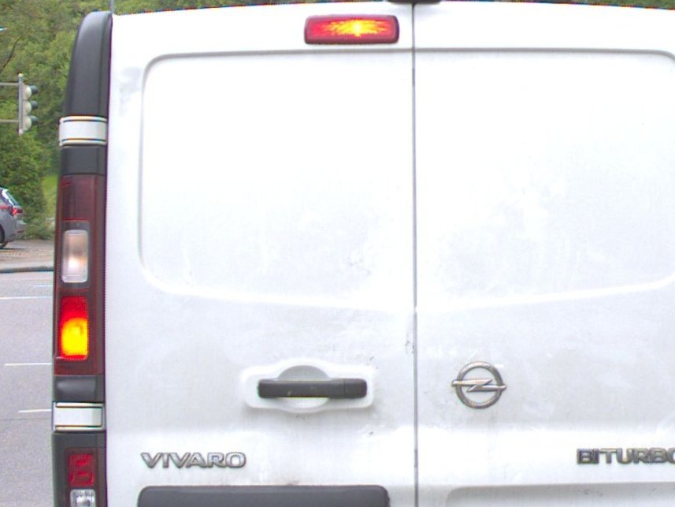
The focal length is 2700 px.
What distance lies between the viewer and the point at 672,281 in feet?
21.5

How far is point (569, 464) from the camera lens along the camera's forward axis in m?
6.54

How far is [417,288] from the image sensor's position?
654 centimetres

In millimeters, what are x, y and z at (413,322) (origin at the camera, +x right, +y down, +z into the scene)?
(185, 166, 6569)

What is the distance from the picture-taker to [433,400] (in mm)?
6559

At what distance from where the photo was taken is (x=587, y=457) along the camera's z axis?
21.6 ft

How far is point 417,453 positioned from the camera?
657cm

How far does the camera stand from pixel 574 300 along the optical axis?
6.54 metres

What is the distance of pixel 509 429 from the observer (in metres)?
6.57

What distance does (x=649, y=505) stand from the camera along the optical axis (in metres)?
6.55
